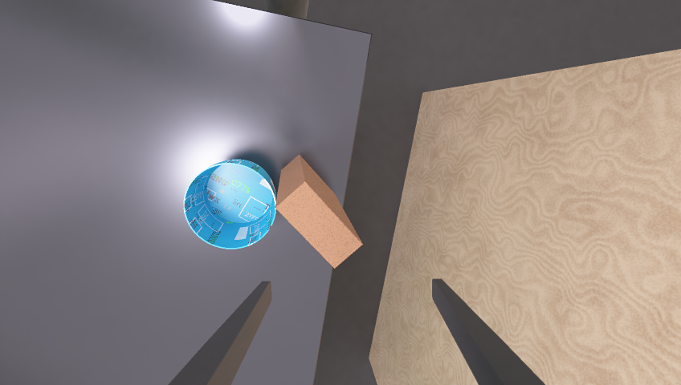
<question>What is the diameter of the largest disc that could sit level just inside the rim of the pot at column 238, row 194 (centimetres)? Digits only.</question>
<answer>11.6</answer>
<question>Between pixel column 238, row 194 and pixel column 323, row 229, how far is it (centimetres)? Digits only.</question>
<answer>25.4</answer>
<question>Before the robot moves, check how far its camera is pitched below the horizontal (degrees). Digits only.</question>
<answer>75</answer>
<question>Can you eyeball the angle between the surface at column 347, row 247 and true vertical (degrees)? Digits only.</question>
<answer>90</answer>
